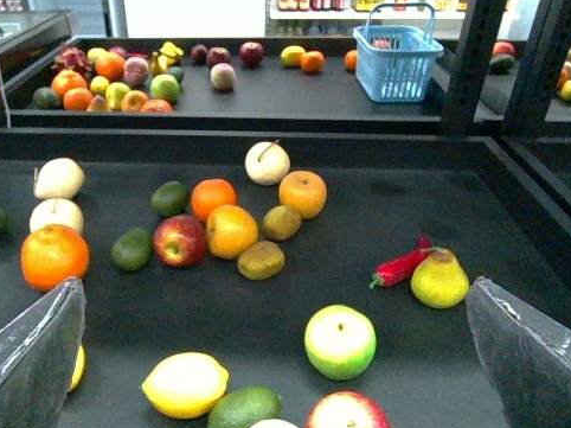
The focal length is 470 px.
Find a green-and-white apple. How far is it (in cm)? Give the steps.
Position in the image: (340, 342)
Edges: (303, 342), (377, 342)
Size in pixels = 377 − 303 = 74 px
Real size ≈ 8.4 cm
Depth = focal length × real size / size in pixels = 470 × 8.4 / 74 = 53.4 cm
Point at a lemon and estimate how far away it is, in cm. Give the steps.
Position in the image: (186, 384)
Edges: (160, 412), (211, 357)
Size in pixels = √((211 − 160)² + (412 − 357)²) = 75 px
Real size ≈ 7.9 cm
Depth = focal length × real size / size in pixels = 470 × 7.9 / 75 = 49.5 cm
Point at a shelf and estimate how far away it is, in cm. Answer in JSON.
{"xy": [376, 219], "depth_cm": 84.6}
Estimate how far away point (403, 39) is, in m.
1.522
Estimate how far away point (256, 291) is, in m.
0.695
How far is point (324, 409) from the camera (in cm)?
46.3
